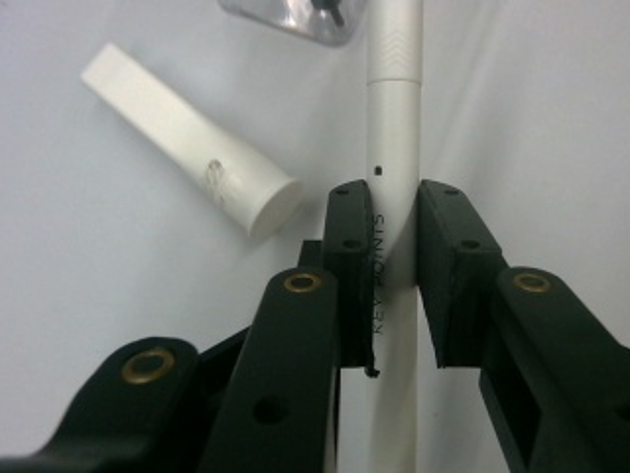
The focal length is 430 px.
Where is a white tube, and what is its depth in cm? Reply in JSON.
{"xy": [249, 188], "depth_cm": 14.1}
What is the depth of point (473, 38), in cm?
16.6
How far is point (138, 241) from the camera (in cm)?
16.9
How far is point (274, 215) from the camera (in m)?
0.15
